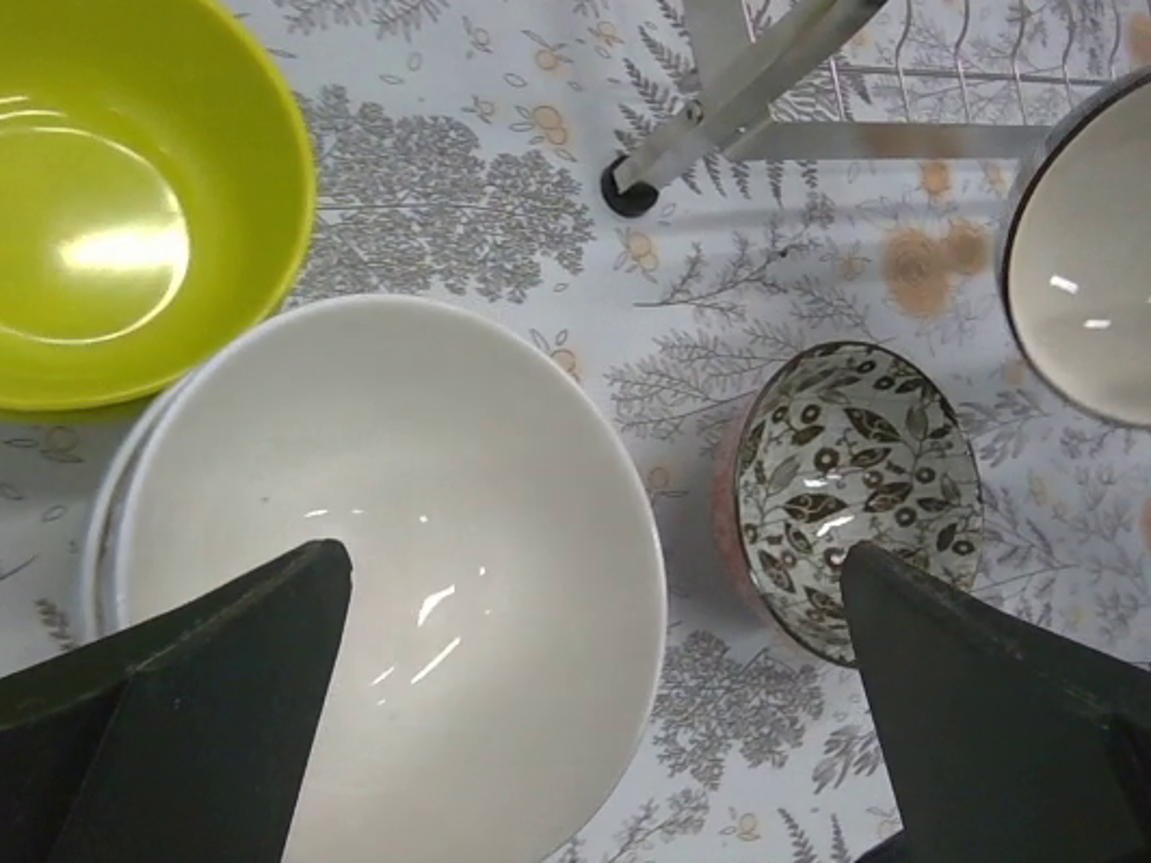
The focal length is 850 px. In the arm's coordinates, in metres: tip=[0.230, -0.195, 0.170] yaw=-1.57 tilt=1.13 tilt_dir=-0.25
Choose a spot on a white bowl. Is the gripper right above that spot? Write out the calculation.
White bowl: at (386, 422)
Where the gripper would land: (452, 583)
Offset right in the image ≈ -0.021 m
Offset up in the image ≈ 0.039 m
Image right, in the arm's axes = (cos(yaw), sin(yaw)) = (cos(-1.57), sin(-1.57)) = (0.001, -1.000)
Image up, in the arm's axes = (-sin(yaw), cos(yaw)) = (1.000, 0.001)
Move = offset right × image right + offset up × image up = -0.021 × (0.001, -1.000) + 0.039 × (1.000, 0.001) = (0.039, 0.021) m
Goal = tip + move = (0.230, -0.195) + (0.039, 0.021) = (0.269, -0.174) m
Length of the move = √(0.039² + 0.021²) = 0.044 m
Lined up (within 0.02 m)? 0.044 ≥ 0.02, so no
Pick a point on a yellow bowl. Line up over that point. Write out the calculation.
Yellow bowl: at (122, 174)
Where the gripper would land: (452, 583)
Offset right in the image ≈ -0.087 m
Offset up in the image ≈ 0.108 m
Image right, in the arm's axes = (cos(yaw), sin(yaw)) = (cos(-1.57), sin(-1.57)) = (0.001, -1.000)
Image up, in the arm's axes = (-sin(yaw), cos(yaw)) = (1.000, 0.001)
Move = offset right × image right + offset up × image up = -0.087 × (0.001, -1.000) + 0.108 × (1.000, 0.001) = (0.108, 0.087) m
Goal = tip + move = (0.230, -0.195) + (0.108, 0.087) = (0.338, -0.108) m
Length of the move = √(0.108² + 0.087²) = 0.139 m
Lined up already (within 0.02 m)? 0.139 ≥ 0.02, so no
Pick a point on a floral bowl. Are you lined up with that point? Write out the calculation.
Floral bowl: at (851, 453)
Where the gripper would land: (452, 583)
Offset right in the image ≈ 0.182 m
Offset up in the image ≈ 0.060 m
Image right, in the arm's axes = (cos(yaw), sin(yaw)) = (cos(-1.57), sin(-1.57)) = (0.001, -1.000)
Image up, in the arm's axes = (-sin(yaw), cos(yaw)) = (1.000, 0.001)
Move = offset right × image right + offset up × image up = 0.182 × (0.001, -1.000) + 0.060 × (1.000, 0.001) = (0.060, -0.182) m
Goal = tip + move = (0.230, -0.195) + (0.060, -0.182) = (0.290, -0.377) m
Length of the move = √(0.060² + (-0.182)²) = 0.192 m
Lined up (within 0.02 m)? 0.192 ≥ 0.02, so no
